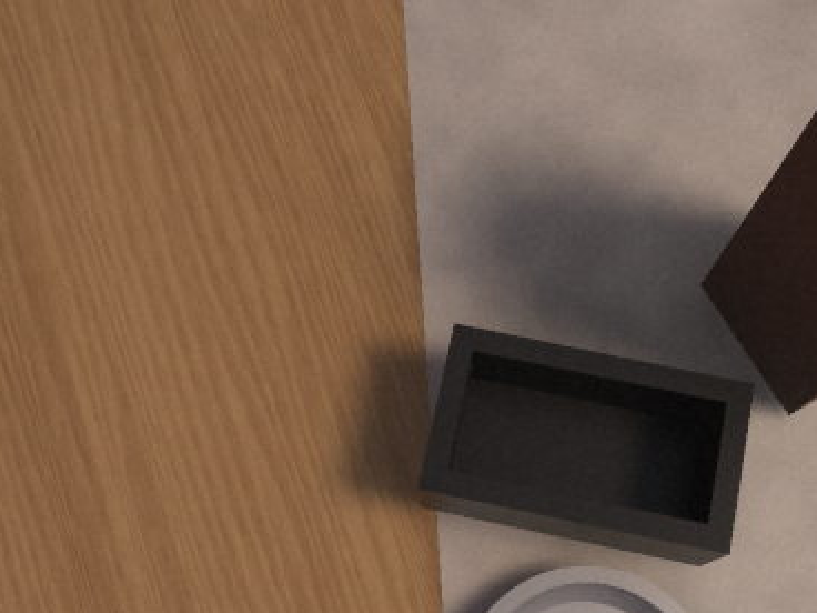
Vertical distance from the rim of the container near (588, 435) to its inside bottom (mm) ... 28mm
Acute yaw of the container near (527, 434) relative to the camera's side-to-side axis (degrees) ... 13 degrees
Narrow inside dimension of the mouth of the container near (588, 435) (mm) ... 34mm
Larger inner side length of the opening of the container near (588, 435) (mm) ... 71mm
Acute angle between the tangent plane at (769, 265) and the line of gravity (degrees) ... 0 degrees
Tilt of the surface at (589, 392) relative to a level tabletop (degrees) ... 89 degrees
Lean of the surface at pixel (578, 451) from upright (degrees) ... 90 degrees
